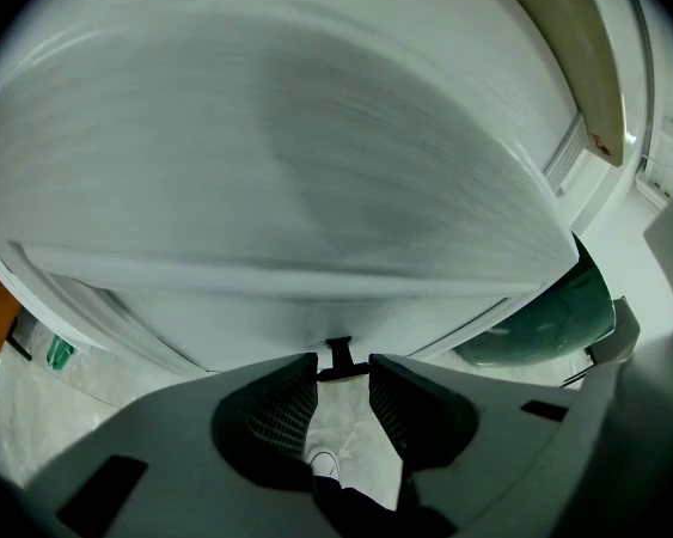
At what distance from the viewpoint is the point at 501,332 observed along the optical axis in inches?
21.47

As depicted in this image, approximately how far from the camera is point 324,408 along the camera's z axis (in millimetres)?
498

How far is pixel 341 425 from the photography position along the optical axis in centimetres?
48.8

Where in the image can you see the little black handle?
[341,354]

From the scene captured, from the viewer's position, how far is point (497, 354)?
64.1 cm

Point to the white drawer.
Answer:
[256, 311]

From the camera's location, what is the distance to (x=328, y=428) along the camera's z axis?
469 millimetres

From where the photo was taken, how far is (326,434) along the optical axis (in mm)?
455
